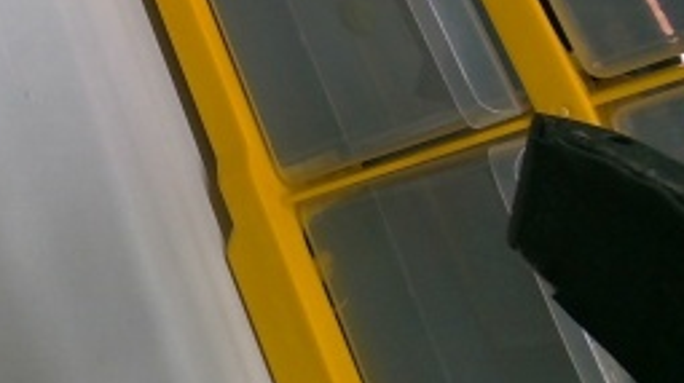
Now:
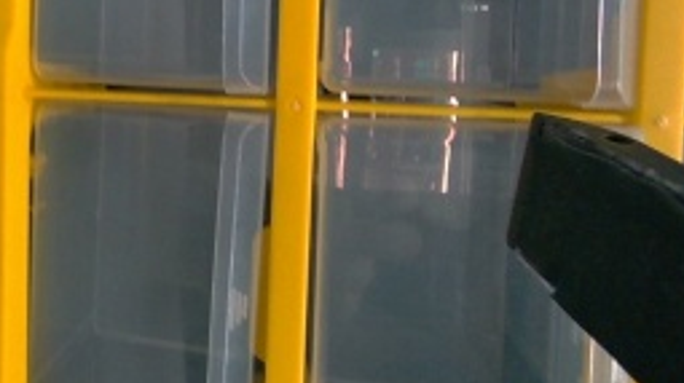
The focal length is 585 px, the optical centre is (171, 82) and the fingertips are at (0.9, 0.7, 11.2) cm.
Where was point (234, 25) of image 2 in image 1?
[449, 58]
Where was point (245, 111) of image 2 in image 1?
[507, 139]
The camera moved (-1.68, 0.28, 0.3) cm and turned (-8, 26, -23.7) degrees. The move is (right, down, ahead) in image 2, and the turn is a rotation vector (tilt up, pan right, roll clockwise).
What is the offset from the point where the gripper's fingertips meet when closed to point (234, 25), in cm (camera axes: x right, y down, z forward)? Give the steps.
Match in image 1: (449, 58)
Lens distortion: small
With the camera's turn undone = (449, 58) rotated by (8, -26, 23.7) degrees = (176, 35)
Shift in x = 176 − 234 = -58 px
Pixels from centre = 176 − 171 = 5 px
Depth = (focal length × move right − pixels from centre × move ahead) ÷ shift = (585 × (-1.68) − 5 × 0.3) ÷ (-58) = (-982.8 − 1.5) ÷ (-58) = -984.3 ÷ (-58) = 17.0 cm
Right of the camera = (x − centre x) × depth ÷ focal length = (234 − 171) × 17.0 ÷ 585 = 1.8 cm
Down from the camera = (y − centre y) × depth ÷ focal length = (25 − 82) × 17.0 ÷ 585 = -1.7 cm
Offset = (right, down, depth) − fingertips = (1.8, -1.7, 17.0) − (0.9, 0.7, 11.2) = (0.9, -2.4, 5.8) cm
Is that point where the fingertips would close? no
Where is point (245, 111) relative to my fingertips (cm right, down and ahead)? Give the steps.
Match in image 1: (507, 139)
Lens distortion: small
With the camera's turn undone = (507, 139) rotated by (8, -26, 23.7) degrees = (187, 118)
Shift in x = 187 − 245 = -58 px
Pixels from centre = 187 − 171 = 16 px
Depth = (focal length × move right − pixels from centre × move ahead) ÷ shift = (585 × (-1.68) − 16 × 0.3) ÷ (-58) = (-982.8 − 4.8) ÷ (-58) = -987.6 ÷ (-58) = 17.0 cm
Right of the camera = (x − centre x) × depth ÷ focal length = (245 − 171) × 17.0 ÷ 585 = 2.2 cm
Down from the camera = (y − centre y) × depth ÷ focal length = (111 − 82) × 17.0 ÷ 585 = 0.8 cm
Offset = (right, down, depth) − fingertips = (2.2, 0.8, 17.0) − (0.9, 0.7, 11.2) = (1.3, 0.1, 5.8) cm
Is that point where the fingertips would close? no
